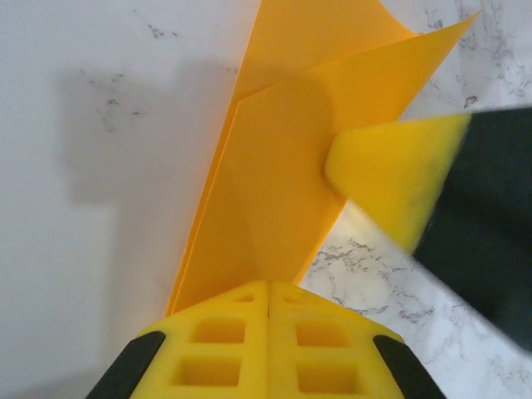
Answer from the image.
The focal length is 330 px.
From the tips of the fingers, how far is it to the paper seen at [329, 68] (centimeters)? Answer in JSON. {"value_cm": 7.3}
